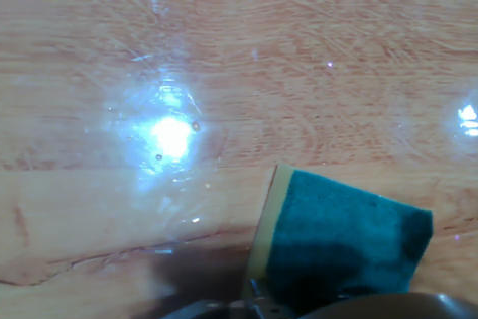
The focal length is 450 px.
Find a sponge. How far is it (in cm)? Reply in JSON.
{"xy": [341, 241], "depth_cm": 22.0}
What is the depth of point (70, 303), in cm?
22.3
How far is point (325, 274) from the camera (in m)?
0.22
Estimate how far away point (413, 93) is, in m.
0.24
